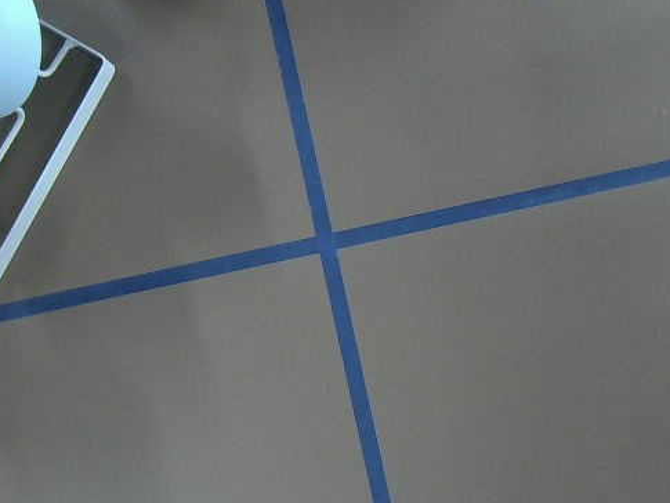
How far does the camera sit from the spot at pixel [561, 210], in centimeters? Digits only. 36.6
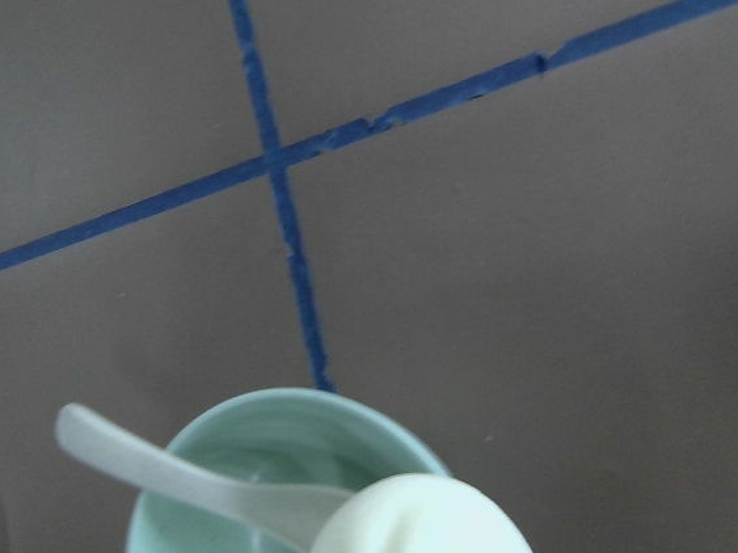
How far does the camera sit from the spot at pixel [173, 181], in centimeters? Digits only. 30.7
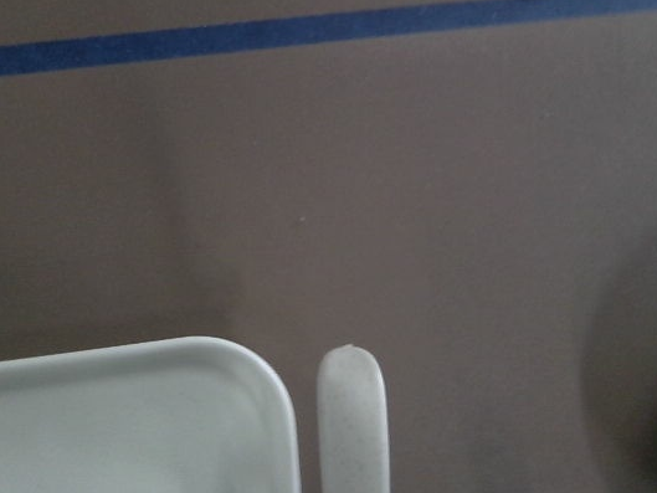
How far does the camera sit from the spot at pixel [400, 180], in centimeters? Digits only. 21.7
